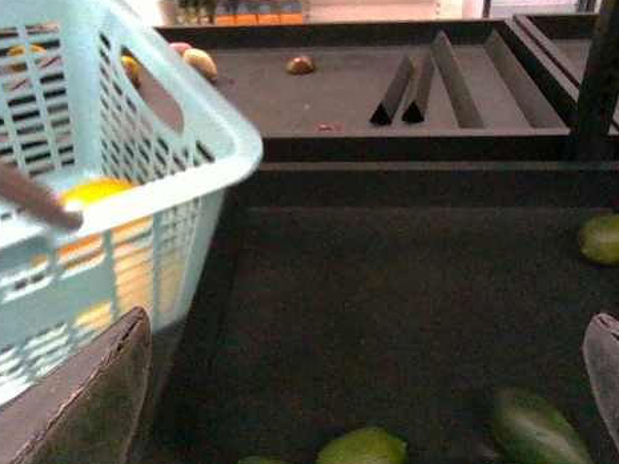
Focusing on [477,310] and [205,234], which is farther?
[477,310]

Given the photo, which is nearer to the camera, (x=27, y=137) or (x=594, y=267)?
(x=27, y=137)

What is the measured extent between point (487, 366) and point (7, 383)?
0.459 meters

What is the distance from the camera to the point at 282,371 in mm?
590

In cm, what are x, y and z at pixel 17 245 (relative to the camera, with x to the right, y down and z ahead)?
(-12.6, 0.6, 23.1)

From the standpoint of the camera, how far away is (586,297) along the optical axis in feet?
2.180

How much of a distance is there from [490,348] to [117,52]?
19.10 inches

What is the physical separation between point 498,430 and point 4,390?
0.396 metres

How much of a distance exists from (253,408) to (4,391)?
26.9cm

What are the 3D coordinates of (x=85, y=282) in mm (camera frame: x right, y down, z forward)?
(-120, 27, 287)

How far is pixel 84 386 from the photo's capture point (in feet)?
0.255

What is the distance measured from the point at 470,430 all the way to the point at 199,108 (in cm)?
39.5

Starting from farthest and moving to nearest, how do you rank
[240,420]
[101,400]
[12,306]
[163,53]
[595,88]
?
[595,88] > [240,420] > [163,53] > [12,306] > [101,400]

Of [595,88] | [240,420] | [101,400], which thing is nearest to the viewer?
[101,400]

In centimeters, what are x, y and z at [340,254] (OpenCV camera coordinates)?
(4.4, 3.1, 75.1)

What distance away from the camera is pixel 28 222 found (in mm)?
235

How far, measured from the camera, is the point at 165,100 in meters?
0.394

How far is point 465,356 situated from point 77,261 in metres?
0.452

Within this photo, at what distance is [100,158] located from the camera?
1.672 feet

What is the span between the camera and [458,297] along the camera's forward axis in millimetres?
675

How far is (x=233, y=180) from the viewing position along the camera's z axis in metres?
0.280

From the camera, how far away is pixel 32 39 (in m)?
0.423

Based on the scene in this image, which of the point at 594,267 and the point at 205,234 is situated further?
the point at 594,267
